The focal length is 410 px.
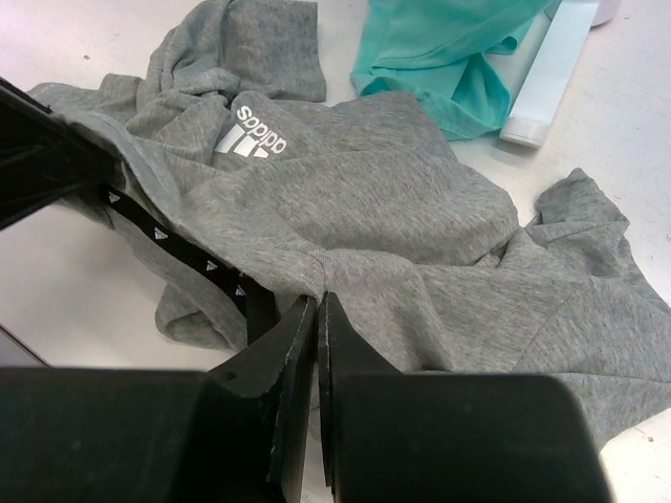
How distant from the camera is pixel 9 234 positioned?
298 millimetres

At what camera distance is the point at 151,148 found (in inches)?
7.62

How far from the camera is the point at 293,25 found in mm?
342

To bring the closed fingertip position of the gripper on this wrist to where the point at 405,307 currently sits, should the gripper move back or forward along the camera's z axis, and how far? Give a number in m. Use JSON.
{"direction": "forward", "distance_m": 0.043}

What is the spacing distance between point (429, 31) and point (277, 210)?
21.7 centimetres

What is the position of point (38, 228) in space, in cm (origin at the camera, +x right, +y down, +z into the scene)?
(-21.9, -2.1, 29.9)

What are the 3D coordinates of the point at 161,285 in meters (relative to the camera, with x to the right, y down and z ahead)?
(-0.116, 0.019, 0.273)

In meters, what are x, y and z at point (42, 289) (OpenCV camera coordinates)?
(-0.201, 0.022, 0.278)

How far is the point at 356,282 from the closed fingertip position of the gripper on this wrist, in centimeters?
3.4

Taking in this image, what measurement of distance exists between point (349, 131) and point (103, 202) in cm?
13.8

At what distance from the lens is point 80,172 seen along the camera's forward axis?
0.17 meters

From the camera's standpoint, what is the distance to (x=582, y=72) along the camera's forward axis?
0.33 m

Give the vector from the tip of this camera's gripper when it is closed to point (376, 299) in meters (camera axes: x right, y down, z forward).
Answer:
(0.025, 0.002, 0.037)

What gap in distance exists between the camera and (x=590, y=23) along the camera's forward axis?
322 millimetres

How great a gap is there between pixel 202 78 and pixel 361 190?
135mm

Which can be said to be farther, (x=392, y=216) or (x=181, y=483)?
(x=392, y=216)

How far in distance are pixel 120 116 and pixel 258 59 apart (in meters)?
0.12

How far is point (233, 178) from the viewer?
0.683 feet

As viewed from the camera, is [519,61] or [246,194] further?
[519,61]

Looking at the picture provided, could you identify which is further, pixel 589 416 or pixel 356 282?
pixel 589 416

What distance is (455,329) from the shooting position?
0.22 metres

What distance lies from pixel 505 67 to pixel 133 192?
1.007ft

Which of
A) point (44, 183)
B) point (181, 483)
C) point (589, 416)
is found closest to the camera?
point (181, 483)

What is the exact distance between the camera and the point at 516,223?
0.23m

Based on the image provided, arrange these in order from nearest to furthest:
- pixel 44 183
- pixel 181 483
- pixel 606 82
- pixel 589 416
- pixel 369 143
pixel 181 483, pixel 44 183, pixel 589 416, pixel 369 143, pixel 606 82

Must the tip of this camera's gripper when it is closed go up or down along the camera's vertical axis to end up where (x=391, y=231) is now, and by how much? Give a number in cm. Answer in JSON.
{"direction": "up", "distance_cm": 3.0}

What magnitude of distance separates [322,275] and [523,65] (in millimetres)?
296
